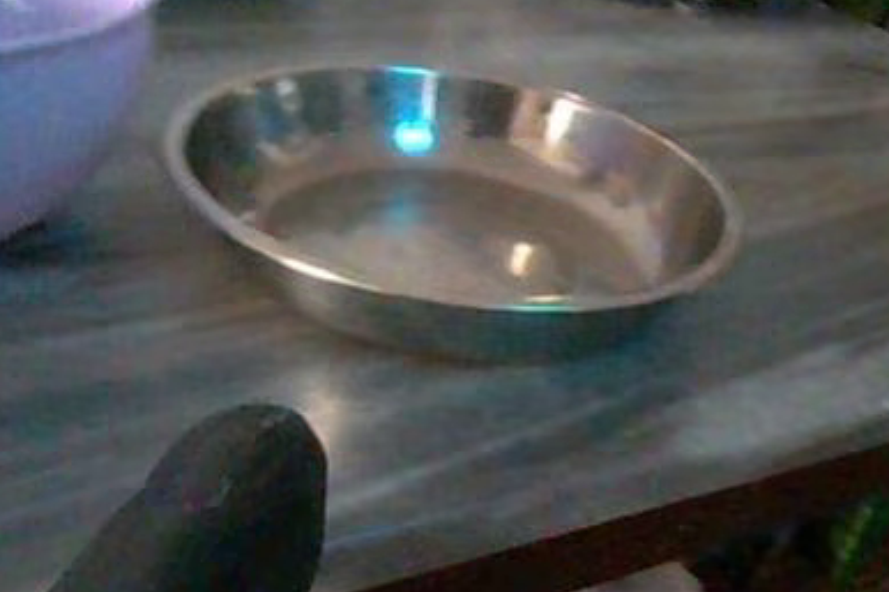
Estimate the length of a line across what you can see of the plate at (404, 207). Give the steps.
True span ≈ 14.7 cm
Edge pixels: (162, 163), (726, 266)
Span in pixels = √((726 - 162)² + (266 - 163)²) = 573 px
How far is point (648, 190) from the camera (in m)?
0.311
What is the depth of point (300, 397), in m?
0.214
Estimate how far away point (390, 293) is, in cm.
21.9
